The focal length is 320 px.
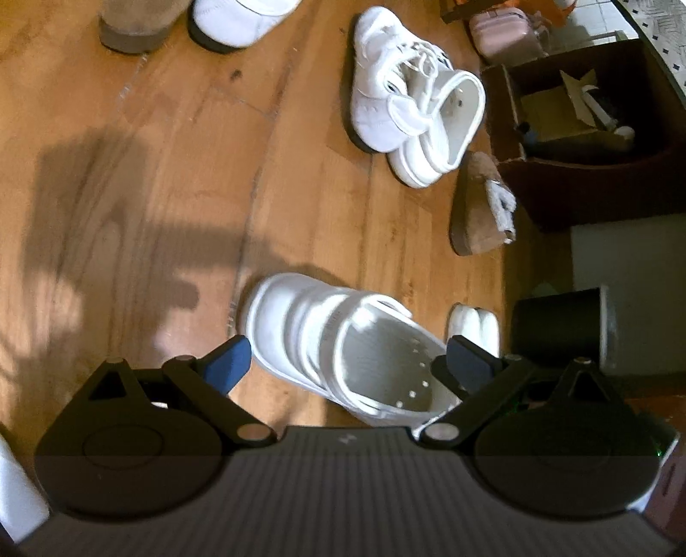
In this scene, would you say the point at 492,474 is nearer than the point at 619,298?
Yes

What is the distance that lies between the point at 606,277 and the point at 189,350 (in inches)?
47.27

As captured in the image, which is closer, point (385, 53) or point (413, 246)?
point (385, 53)

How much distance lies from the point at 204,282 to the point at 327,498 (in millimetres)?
204

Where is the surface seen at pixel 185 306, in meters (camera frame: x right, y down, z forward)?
(-0.115, 0.024, 0.206)

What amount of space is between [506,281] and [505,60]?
696 millimetres

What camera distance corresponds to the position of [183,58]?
0.20 m

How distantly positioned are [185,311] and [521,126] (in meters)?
0.79

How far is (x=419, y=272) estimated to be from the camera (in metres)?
0.42

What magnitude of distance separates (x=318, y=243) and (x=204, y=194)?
4.64 inches

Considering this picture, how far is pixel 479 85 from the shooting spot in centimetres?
36.3

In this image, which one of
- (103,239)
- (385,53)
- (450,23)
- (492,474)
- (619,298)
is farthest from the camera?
(619,298)

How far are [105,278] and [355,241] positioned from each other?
24.1 cm

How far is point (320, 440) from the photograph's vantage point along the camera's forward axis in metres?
0.06

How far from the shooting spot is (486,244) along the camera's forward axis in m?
0.46

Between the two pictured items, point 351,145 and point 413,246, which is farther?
point 413,246

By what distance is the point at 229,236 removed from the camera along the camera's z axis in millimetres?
234

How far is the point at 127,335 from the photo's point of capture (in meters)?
0.17

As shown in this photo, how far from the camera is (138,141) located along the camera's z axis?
180mm

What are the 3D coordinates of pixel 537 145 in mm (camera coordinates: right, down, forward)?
(493, -332, 680)

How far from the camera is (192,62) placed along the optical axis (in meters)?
0.20

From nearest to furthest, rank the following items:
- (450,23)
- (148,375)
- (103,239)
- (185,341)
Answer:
(148,375) < (103,239) < (185,341) < (450,23)

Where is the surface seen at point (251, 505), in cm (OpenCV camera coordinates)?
(-1.6, 3.9, 4.1)
